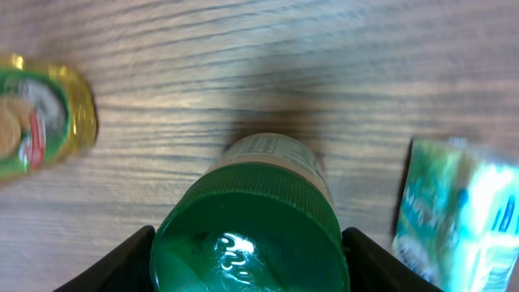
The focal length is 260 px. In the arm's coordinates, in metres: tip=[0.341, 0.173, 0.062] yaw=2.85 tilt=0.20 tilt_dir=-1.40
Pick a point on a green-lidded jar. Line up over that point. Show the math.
Green-lidded jar: pixel (247, 238)
Going straight down, the gripper lands at: (256, 241)
Error right in the image ≈ -0.001 m
Error up in the image ≈ 0.010 m
Image right, in the arm's axes = (cos(yaw), sin(yaw)) = (cos(2.85), sin(2.85)) = (-0.958, 0.287)
Image up, in the arm's axes = (-sin(yaw), cos(yaw)) = (-0.287, -0.958)
Move = error right · image right + error up · image up = -0.001 · (-0.958, 0.287) + 0.010 · (-0.287, -0.958) = (-0.002, -0.010) m
Target = tip + move = (0.341, 0.173) + (-0.002, -0.010) = (0.339, 0.163) m
Length of the move = √((-0.002)² + (-0.010)²) = 0.010 m
Already lined up (within 0.02 m)? 0.010 < 0.02, so yes
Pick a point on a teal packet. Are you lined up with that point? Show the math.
Teal packet: pixel (456, 240)
Going straight down, the gripper lands at: (256, 241)
Error right in the image ≈ 0.083 m
Error up in the image ≈ -0.009 m
Image right, in the arm's axes = (cos(yaw), sin(yaw)) = (cos(2.85), sin(2.85)) = (-0.958, 0.287)
Image up, in the arm's axes = (-sin(yaw), cos(yaw)) = (-0.287, -0.958)
Move = error right · image right + error up · image up = 0.083 · (-0.958, 0.287) + (-0.009) · (-0.287, -0.958) = (-0.077, 0.032) m
Target = tip + move = (0.341, 0.173) + (-0.077, 0.032) = (0.264, 0.205) m
Length of the move = √((-0.077)² + 0.032²) = 0.083 m
Lined up (within 0.02 m)? 0.083 ≥ 0.02, so no
